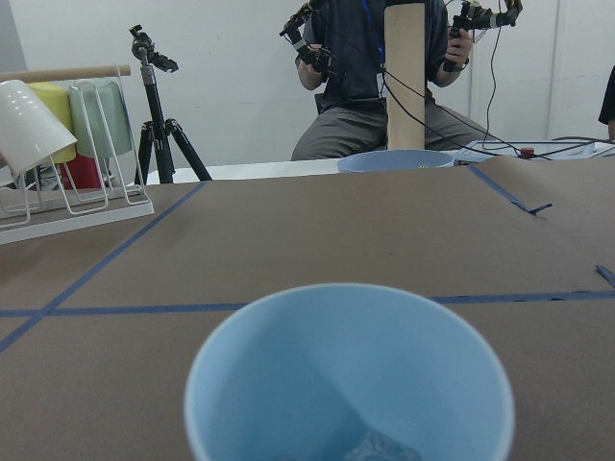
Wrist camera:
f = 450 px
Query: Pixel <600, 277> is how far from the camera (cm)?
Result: Pixel <600, 277> sits about 31.2 centimeters away.
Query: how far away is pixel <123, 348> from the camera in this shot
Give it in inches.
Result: Roughly 10.9 inches from the viewpoint.
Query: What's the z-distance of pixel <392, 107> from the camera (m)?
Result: Estimated at 1.205 meters.
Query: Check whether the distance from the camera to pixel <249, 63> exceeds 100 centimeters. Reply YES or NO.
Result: YES
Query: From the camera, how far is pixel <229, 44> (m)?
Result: It's about 2.350 meters away.
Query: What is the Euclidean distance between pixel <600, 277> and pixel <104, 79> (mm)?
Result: Looks like 549 millimeters.
